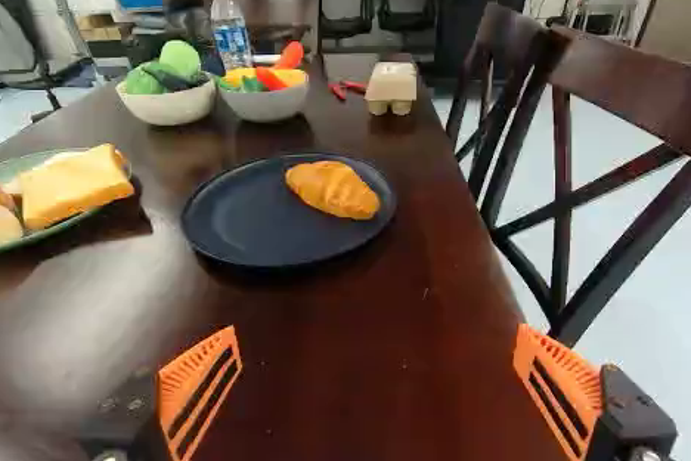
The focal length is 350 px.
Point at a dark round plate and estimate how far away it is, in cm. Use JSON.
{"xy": [242, 219], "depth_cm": 42.1}
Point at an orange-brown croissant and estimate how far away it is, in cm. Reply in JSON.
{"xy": [328, 186], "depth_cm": 41.3}
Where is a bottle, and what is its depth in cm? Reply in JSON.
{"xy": [231, 31], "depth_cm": 65.8}
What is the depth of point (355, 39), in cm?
322.1
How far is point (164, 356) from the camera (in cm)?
28.3
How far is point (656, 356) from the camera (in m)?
1.12
